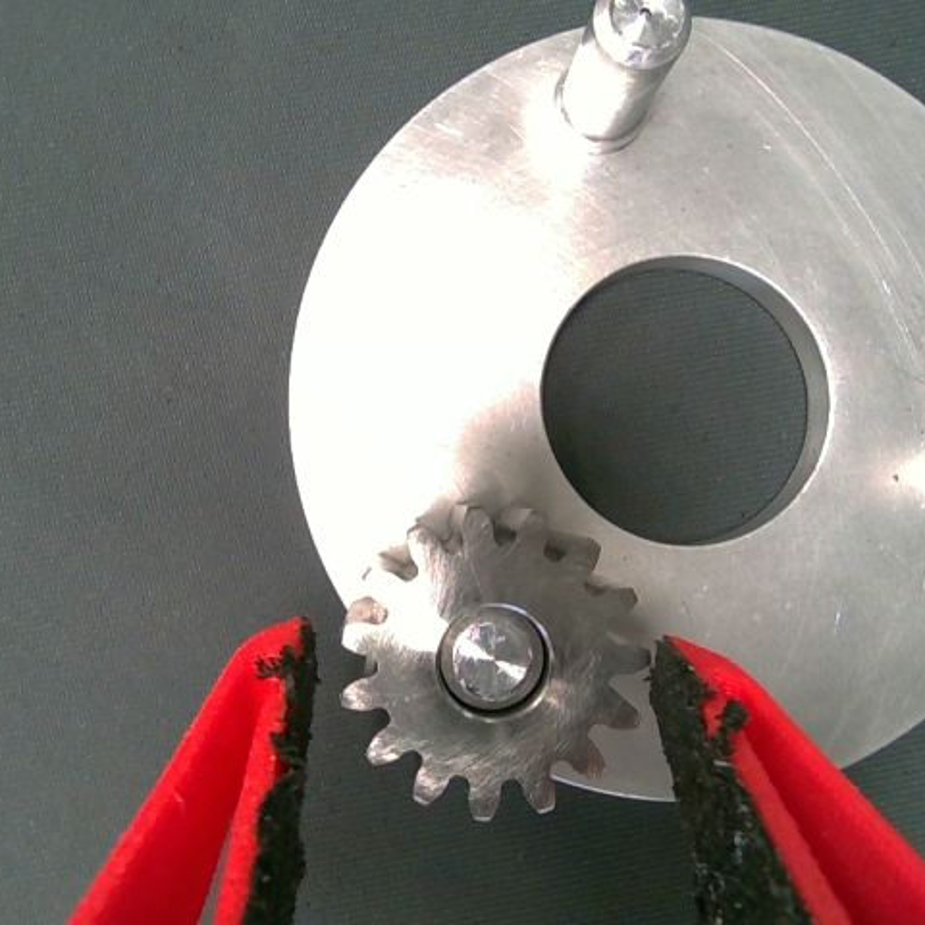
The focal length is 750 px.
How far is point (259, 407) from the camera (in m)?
0.135
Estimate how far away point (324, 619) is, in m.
0.133
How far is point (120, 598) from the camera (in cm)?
13.3
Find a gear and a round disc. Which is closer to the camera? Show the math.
Gear: pixel (482, 631), depth ≈ 9.3 cm
Round disc: pixel (785, 174), depth ≈ 13.2 cm
Compare the depths: 9.3 < 13.2
Closer to the camera: gear
